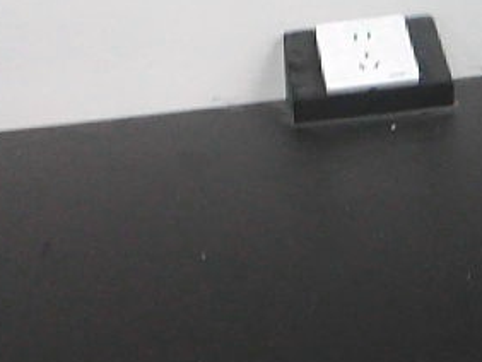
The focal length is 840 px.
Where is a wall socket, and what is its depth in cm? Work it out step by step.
Location: (368, 55)
Endpoints: (322, 59), (412, 48)
Span in pixels = sqrt((412 - 322)^2 + (59 - 48)^2) = 91 px
Real span: about 8.5 cm
Distance = focal length * real span / span in pixels = 840 * 8.5 / 91 = 78.5 cm
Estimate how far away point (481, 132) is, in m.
0.71
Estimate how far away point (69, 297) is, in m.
0.52
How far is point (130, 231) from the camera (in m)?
0.60
